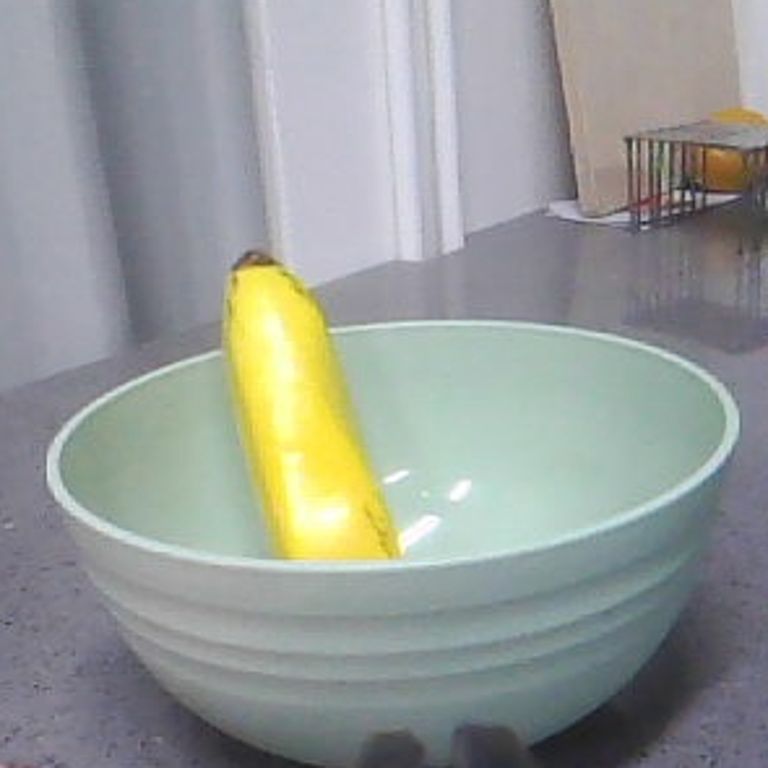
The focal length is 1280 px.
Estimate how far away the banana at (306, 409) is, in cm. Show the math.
Actual span: about 3.6 cm
Edges: (241, 431), (347, 396)
Span in pixels = sqrt((347 - 241)^2 + (431 - 396)^2) = 112 px
Distance = focal length * actual span / span in pixels = 1280 * 3.6 / 112 = 41.1 cm
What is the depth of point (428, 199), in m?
0.899
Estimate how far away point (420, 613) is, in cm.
28.3
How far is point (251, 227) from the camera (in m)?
0.821
